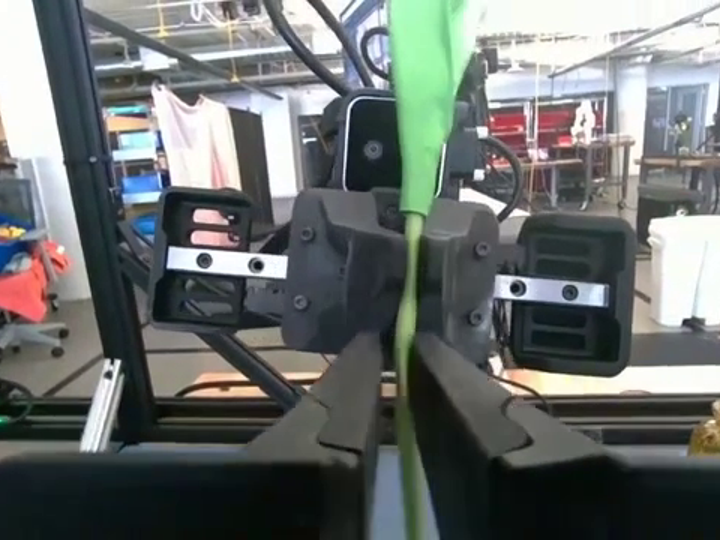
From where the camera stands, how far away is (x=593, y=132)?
4.416 m

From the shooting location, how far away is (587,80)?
438.5cm

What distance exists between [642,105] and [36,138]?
197.13 inches

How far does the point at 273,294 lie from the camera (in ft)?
0.614

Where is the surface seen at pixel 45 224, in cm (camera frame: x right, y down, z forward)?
(-238.1, -34.6, 359.4)

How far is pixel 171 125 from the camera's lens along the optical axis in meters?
3.521

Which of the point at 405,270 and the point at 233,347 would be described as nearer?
the point at 405,270

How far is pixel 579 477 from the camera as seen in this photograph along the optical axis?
4.3cm

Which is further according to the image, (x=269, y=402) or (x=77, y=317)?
(x=77, y=317)

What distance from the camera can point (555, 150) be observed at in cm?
447.3

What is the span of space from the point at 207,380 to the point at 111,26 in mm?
4736

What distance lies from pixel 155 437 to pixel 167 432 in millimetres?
16

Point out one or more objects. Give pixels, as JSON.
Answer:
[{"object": "stem", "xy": [399, 344]}]

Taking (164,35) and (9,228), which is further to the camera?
(164,35)

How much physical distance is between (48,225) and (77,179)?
3.763m

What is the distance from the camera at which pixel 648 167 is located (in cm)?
430.7

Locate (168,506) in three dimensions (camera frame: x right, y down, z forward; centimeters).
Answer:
(-1.4, 1.7, 3.4)

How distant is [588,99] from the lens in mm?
4391
